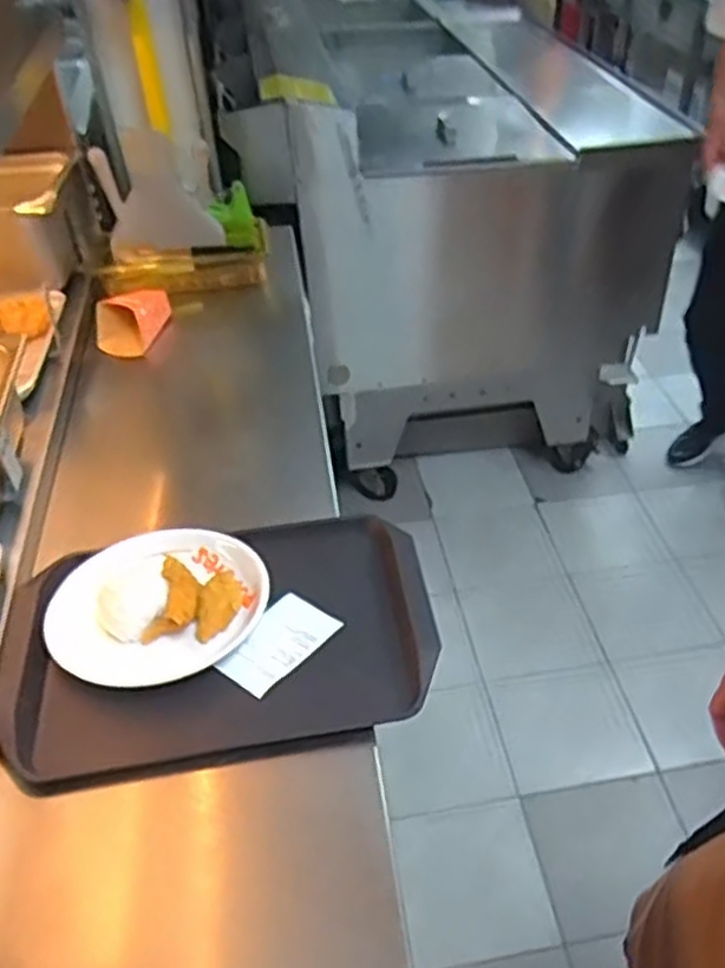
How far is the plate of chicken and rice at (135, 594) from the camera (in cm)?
84.1
